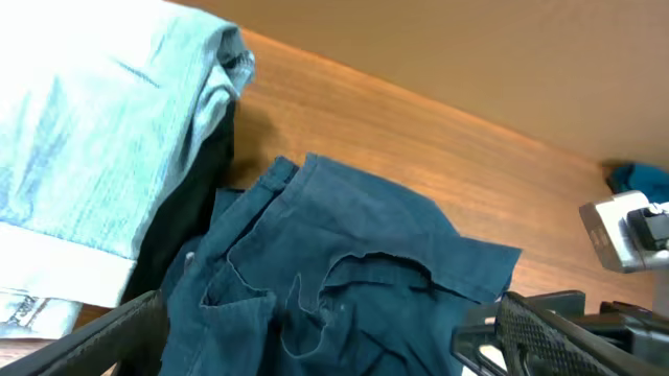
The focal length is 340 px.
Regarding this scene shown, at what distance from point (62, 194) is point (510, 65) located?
0.51m

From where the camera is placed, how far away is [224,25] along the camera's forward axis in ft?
0.88

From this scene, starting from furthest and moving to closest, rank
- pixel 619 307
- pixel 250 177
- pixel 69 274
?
pixel 250 177, pixel 69 274, pixel 619 307

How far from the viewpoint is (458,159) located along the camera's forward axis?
19.46 inches

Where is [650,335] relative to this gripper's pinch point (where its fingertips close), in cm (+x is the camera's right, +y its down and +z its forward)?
(13.6, 2.9, 4.9)

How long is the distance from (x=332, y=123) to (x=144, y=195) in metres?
0.25

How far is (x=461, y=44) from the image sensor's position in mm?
440

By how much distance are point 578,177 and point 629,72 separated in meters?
0.20

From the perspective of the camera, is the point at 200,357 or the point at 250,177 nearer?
the point at 200,357

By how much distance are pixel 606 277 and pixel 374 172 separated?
0.40 meters

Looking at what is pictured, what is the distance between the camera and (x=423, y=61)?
47.0 centimetres

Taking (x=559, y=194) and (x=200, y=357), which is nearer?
(x=200, y=357)

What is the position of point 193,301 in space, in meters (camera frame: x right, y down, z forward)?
(-0.105, 0.083, 0.249)

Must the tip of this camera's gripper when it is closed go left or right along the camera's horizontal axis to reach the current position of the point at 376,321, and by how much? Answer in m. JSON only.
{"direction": "right", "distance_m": 0.039}

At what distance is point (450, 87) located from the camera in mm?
508

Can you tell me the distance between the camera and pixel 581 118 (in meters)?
0.54

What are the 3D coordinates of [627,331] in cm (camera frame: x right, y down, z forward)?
(12.6, 6.1, 14.5)

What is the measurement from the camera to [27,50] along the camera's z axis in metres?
0.24

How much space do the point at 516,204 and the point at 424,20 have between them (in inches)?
11.46

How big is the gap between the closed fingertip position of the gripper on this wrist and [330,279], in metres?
0.21

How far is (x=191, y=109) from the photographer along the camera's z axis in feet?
0.83

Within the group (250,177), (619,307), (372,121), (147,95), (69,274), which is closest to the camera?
(619,307)

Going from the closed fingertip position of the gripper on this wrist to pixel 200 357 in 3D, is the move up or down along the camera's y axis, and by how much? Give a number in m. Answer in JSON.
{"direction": "down", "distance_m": 0.084}

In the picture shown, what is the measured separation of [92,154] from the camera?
0.24 metres

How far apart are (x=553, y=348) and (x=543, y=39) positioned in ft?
1.52

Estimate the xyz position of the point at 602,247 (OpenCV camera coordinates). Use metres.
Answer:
(0.155, 0.033, 0.195)

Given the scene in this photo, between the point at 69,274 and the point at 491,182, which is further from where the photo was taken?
the point at 491,182
